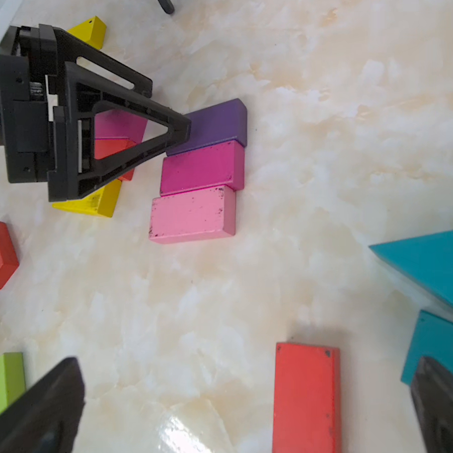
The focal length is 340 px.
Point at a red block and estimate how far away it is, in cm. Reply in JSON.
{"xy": [306, 441], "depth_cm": 15.1}
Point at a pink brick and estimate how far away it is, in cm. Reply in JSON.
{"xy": [195, 215], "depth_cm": 21.9}
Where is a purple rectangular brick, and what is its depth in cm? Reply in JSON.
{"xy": [219, 122], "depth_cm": 23.4}
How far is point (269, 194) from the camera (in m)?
0.217
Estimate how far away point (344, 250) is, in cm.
18.4
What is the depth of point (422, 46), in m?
0.200
